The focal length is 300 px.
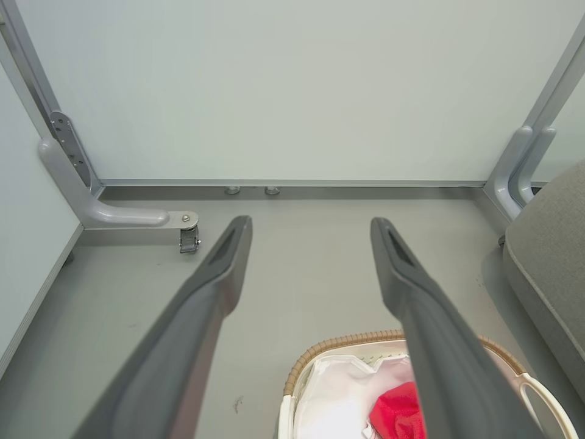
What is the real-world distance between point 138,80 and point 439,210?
72.1cm

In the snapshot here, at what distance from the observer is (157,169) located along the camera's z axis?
63.0 cm

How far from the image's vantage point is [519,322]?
53.8 cm

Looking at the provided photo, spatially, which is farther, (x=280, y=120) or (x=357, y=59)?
(x=280, y=120)

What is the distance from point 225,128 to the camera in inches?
22.71

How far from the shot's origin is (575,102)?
0.585 meters

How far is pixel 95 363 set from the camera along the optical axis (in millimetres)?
462

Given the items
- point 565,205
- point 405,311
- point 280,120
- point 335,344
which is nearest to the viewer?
point 405,311

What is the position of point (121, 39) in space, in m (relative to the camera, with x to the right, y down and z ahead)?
(-0.270, -0.283, 0.455)

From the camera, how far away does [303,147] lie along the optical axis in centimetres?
62.1

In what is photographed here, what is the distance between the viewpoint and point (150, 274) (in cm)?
57.8

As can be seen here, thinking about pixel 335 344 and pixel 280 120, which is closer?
pixel 335 344

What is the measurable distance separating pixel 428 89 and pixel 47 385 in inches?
31.64

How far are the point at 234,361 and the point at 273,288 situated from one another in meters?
0.145

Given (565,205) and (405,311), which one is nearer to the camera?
(405,311)

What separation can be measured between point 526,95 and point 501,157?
151 millimetres

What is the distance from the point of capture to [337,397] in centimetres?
37.6

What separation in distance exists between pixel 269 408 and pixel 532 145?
0.769 metres

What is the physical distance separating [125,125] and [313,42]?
376mm

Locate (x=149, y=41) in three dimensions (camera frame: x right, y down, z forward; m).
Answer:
(-0.227, -0.283, 0.461)

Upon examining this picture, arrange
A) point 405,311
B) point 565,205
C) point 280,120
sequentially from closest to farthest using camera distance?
point 405,311
point 565,205
point 280,120

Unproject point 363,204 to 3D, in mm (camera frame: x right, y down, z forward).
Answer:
(181, -39, 749)

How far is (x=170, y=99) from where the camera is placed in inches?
20.80
